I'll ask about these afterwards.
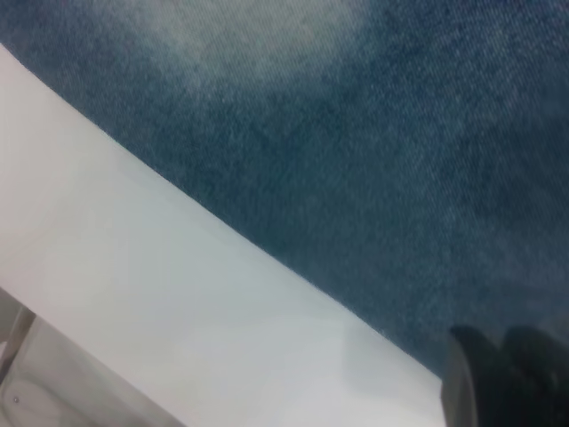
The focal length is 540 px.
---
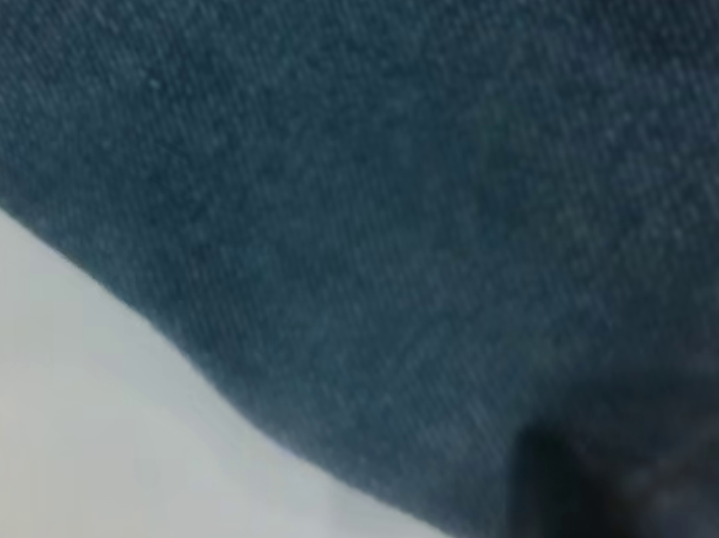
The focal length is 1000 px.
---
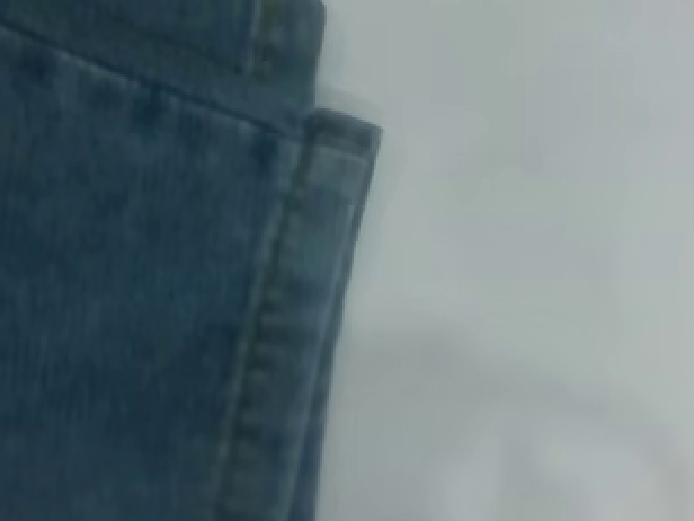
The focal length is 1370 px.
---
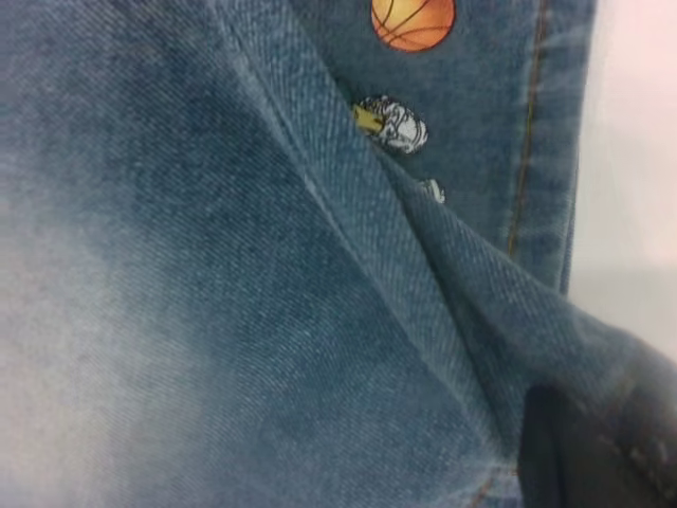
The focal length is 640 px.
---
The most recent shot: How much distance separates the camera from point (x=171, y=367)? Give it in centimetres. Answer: Approx. 15.9 cm.
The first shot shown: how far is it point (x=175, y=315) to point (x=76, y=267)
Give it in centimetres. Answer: Approx. 5.2 cm.
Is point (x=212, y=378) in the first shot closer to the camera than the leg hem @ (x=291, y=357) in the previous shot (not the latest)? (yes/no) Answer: Yes.
